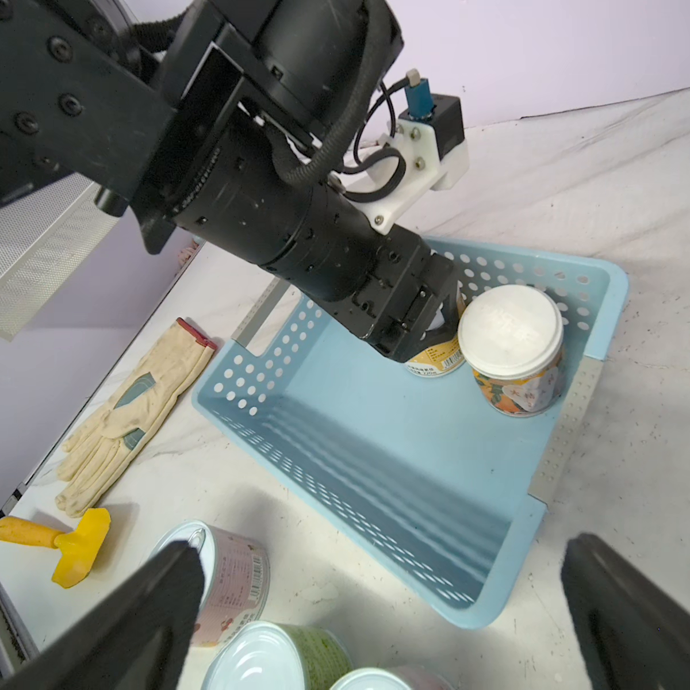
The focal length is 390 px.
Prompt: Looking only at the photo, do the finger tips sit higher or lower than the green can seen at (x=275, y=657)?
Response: In the photo, the finger tips appear higher than the green can seen at (x=275, y=657).

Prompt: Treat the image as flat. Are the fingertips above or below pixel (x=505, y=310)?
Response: In the image, the fingertips are below pixel (x=505, y=310).

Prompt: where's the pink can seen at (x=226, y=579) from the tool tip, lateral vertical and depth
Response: Looks like 11.2 centimeters left, 18.5 centimeters down and 11.4 centimeters forward.

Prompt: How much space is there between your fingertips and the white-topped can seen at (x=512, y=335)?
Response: That's about 18.5 centimeters.

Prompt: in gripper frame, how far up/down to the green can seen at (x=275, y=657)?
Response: In the gripper frame, the vertical correction needed to align with the green can seen at (x=275, y=657) is 16.8 centimeters down.

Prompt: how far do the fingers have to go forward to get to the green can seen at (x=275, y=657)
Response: It's 6.1 centimeters.

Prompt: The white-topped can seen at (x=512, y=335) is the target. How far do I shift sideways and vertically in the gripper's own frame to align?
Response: In the end effector's frame, pointing the fingers straight at the white-topped can seen at (x=512, y=335) calls for a shift of 8.5 centimeters right and 2.3 centimeters down.

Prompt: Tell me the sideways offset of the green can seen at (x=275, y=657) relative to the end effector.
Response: Just about 6.1 centimeters left.

